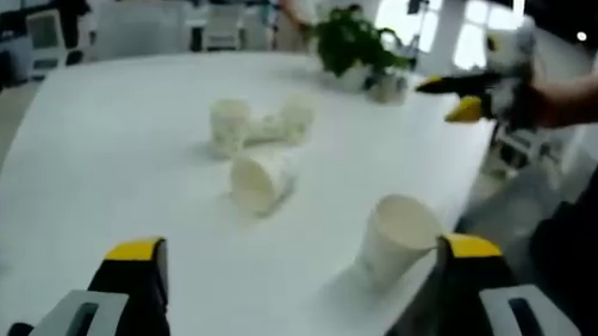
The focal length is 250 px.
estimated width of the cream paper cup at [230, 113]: 63 millimetres
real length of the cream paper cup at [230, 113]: 97 millimetres
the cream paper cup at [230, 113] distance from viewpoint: 413 millimetres
